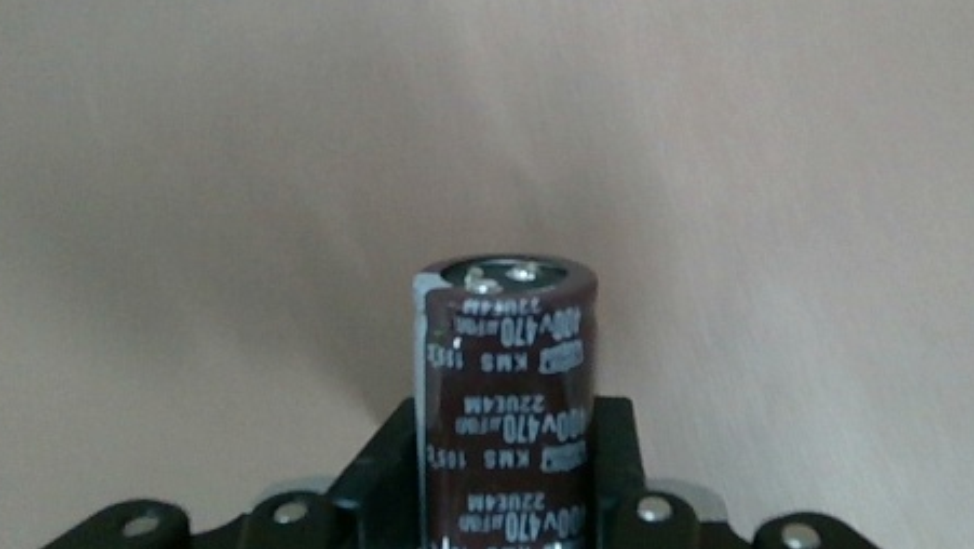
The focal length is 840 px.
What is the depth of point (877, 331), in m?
0.174
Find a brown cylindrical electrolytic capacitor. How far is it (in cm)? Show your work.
Position in the image: (508, 409)
Edges: (417, 461), (588, 461)
Size in pixels = 588 - 417 = 171 px
Physical size ~ 2.6 cm
Depth = focal length * physical size / size in pixels = 840 * 2.6 / 171 = 12.8 cm
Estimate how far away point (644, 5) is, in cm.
16.7
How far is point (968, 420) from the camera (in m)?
0.176
